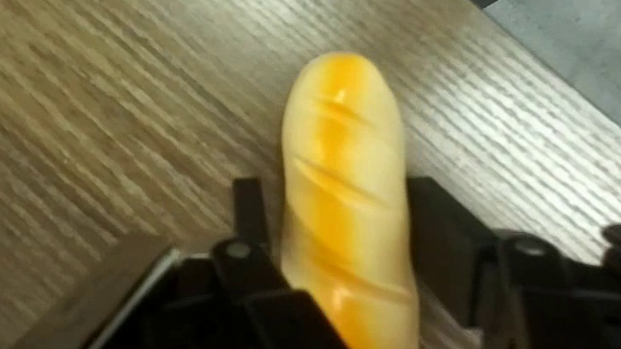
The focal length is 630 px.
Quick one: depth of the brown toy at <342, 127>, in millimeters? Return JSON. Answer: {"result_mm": 159}
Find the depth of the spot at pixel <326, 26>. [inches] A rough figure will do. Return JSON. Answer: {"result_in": 7}
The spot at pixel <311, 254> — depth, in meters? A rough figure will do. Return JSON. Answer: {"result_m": 0.16}
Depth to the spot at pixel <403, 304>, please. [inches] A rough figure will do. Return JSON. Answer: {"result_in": 6}
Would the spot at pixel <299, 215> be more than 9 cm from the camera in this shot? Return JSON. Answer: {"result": true}
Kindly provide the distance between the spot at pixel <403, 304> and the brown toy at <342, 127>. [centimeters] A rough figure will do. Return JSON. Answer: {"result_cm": 5}
